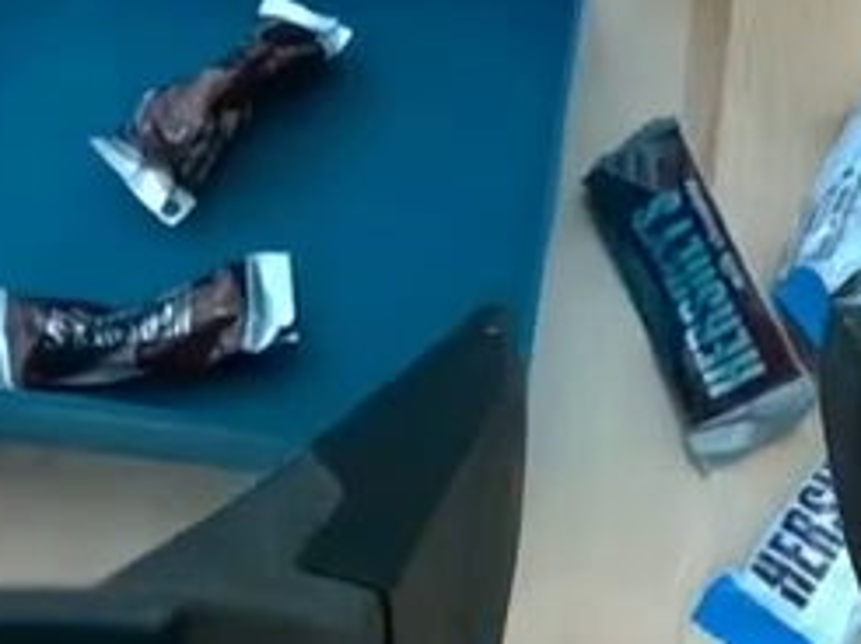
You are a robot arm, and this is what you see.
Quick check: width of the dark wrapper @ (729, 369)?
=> Approx. 0.028 meters.
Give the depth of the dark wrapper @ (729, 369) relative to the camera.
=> Approx. 0.264 meters.
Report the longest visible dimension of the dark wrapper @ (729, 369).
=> Approx. 0.081 meters.
